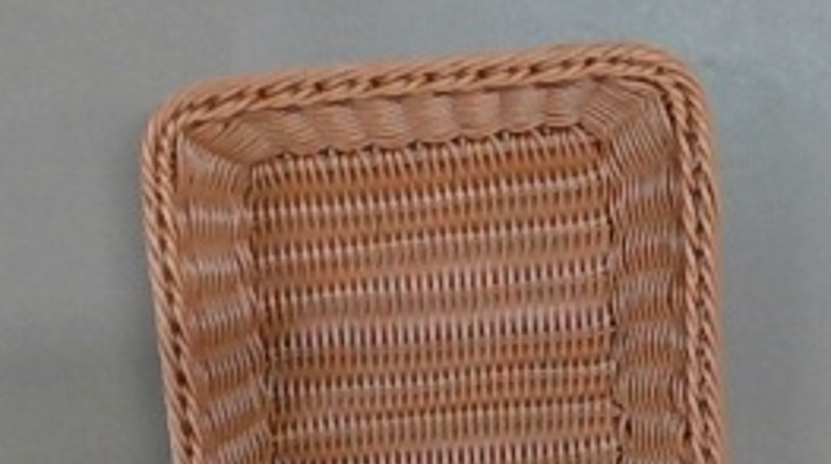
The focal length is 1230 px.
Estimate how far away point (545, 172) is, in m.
0.577
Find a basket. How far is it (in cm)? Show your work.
Pixel: (437, 269)
Opposite edges: (174, 455), (719, 411)
Apparent span = √((719 - 174)² + (455 - 411)²) = 547 px
True span ≈ 24.2 cm
Distance from the camera = focal length · true span / apparent span = 1230 · 24.2 / 547 = 54.4 cm
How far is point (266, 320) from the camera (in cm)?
59.1
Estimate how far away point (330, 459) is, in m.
0.603
